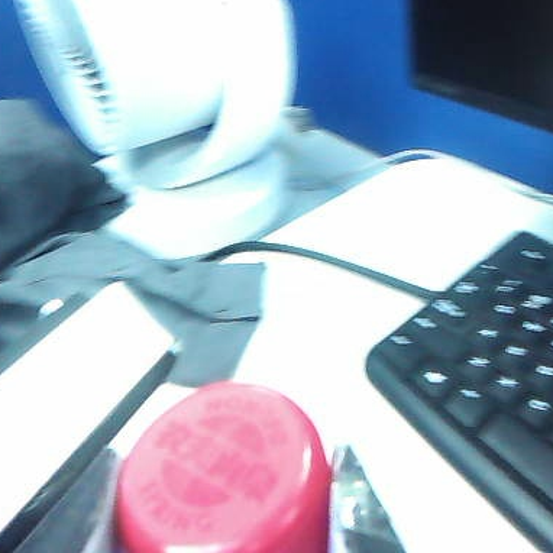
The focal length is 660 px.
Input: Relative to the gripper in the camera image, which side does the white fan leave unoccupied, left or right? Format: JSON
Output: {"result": "right"}
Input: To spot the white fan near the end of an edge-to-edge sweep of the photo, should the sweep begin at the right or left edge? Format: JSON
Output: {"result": "right"}
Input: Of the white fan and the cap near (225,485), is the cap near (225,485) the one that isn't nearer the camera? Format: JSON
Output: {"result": "no"}
